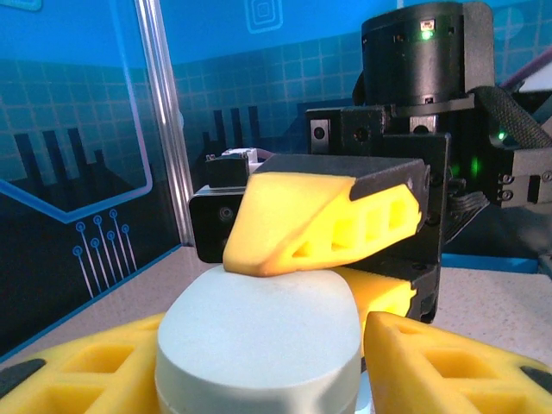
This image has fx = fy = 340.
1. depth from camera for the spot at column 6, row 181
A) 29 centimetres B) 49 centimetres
B
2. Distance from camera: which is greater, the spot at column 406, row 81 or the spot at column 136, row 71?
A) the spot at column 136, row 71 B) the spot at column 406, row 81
A
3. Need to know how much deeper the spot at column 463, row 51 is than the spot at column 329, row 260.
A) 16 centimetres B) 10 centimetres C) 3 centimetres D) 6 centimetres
B
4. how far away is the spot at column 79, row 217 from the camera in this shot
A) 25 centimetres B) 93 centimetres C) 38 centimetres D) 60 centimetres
D
